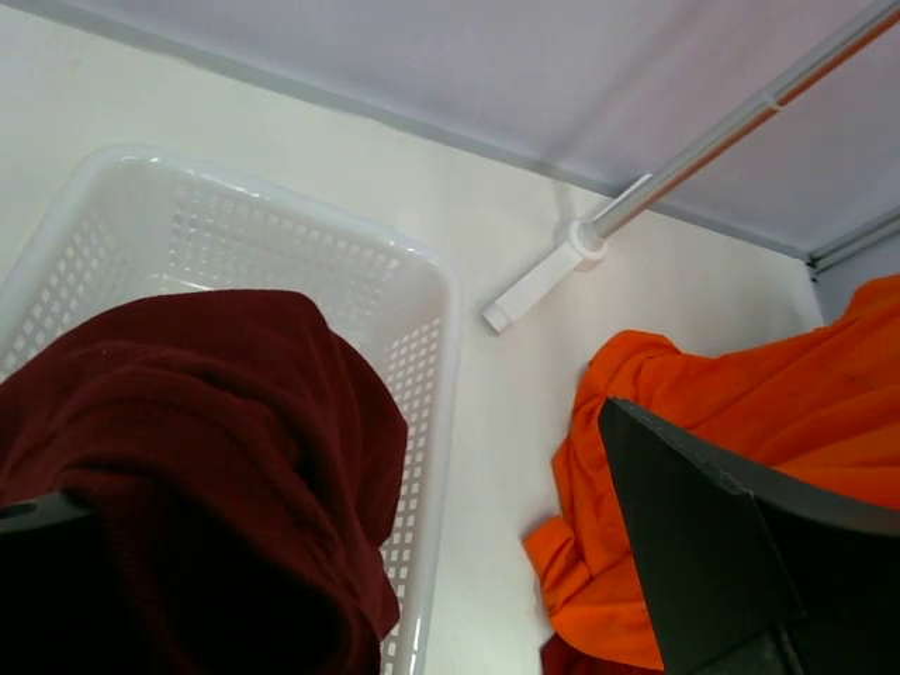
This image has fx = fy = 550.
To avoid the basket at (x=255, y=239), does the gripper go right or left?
right
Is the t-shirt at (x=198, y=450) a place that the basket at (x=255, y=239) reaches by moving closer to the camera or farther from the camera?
closer
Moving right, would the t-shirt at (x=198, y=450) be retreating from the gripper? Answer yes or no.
no
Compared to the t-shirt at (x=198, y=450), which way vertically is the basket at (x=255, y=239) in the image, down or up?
up
